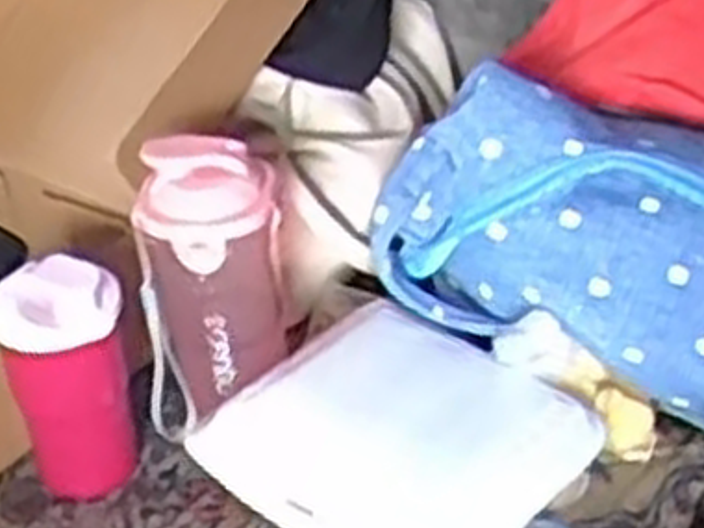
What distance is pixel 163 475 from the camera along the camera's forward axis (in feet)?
2.941

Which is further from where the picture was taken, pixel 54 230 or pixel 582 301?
pixel 54 230

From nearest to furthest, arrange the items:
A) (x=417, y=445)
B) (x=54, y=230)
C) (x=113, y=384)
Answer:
(x=417, y=445) < (x=113, y=384) < (x=54, y=230)

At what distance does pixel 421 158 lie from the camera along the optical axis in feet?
2.647

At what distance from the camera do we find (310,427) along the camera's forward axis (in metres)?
0.760

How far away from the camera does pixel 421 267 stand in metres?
0.862

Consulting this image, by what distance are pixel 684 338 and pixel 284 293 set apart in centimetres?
29.4

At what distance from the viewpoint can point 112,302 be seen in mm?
817

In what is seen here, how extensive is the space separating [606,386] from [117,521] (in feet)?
0.972

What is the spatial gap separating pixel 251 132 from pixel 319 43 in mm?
78

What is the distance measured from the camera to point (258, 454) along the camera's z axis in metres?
0.772

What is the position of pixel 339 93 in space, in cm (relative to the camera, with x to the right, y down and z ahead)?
(-0.8, -11.6, 100.4)

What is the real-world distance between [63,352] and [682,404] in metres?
0.352

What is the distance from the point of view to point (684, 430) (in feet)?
2.873

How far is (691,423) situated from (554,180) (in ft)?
0.593

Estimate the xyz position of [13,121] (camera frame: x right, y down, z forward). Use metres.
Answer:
(-0.235, -0.099, 1.028)

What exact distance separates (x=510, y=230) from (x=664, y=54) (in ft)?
0.562

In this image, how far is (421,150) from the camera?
2.653 ft

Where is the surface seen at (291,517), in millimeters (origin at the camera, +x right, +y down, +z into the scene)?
(-31, 132, 766)

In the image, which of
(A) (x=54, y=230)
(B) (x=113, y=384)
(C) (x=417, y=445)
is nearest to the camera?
(C) (x=417, y=445)

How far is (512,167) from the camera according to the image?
80.3cm

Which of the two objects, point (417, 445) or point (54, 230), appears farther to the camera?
point (54, 230)
